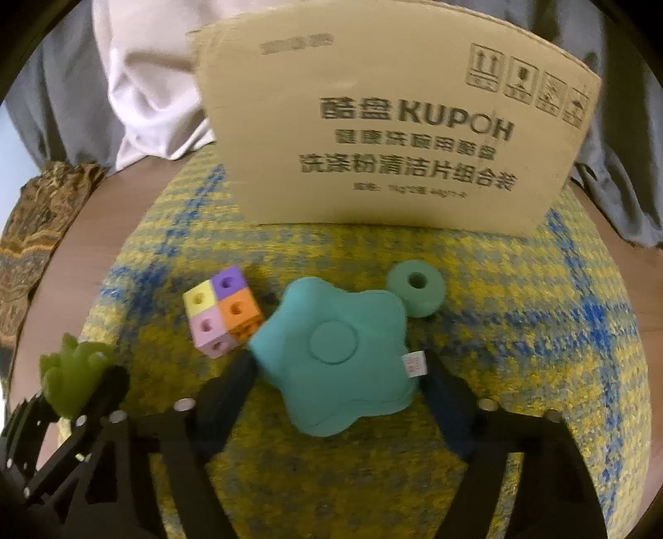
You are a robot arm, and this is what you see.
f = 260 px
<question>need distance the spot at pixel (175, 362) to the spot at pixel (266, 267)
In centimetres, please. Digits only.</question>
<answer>8.8</answer>
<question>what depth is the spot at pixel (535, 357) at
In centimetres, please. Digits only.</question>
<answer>11.7</answer>
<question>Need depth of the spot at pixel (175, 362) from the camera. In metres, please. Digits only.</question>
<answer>0.132</answer>
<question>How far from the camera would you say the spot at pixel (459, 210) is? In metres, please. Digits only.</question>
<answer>0.156</answer>
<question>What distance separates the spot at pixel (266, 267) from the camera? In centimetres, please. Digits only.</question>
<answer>16.8</answer>
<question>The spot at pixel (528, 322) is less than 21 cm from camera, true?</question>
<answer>Yes</answer>
